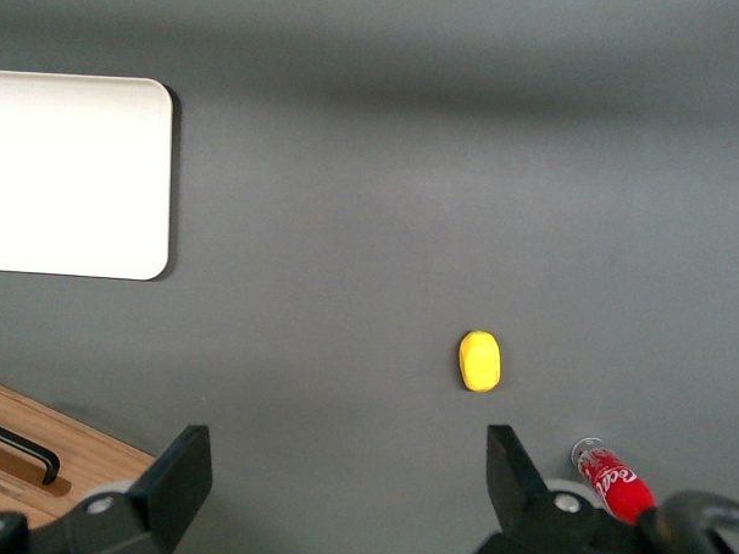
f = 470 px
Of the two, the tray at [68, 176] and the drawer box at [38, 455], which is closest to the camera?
The drawer box is nearer the lens.

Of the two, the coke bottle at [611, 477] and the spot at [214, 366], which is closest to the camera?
The coke bottle at [611, 477] is nearer the lens.

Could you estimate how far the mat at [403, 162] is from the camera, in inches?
It's roughly 24.2 inches from the lens.

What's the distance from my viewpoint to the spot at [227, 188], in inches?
Around 24.7 inches.

